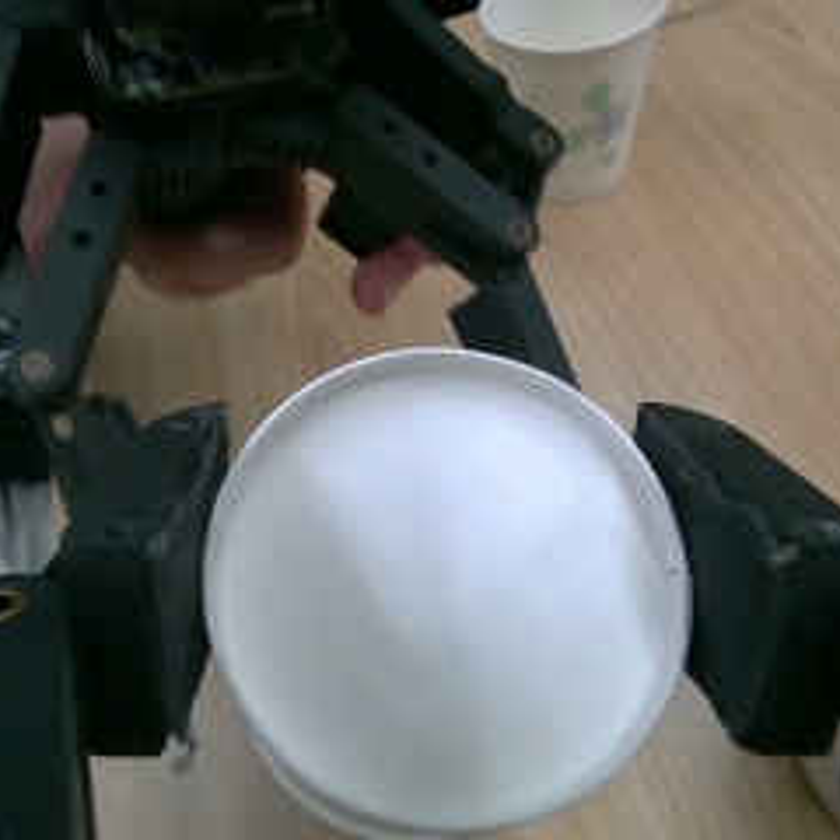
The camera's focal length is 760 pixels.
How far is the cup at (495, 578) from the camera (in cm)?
8.1
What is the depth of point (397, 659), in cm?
7.9
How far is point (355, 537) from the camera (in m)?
0.082
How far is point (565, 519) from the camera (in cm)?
8.2
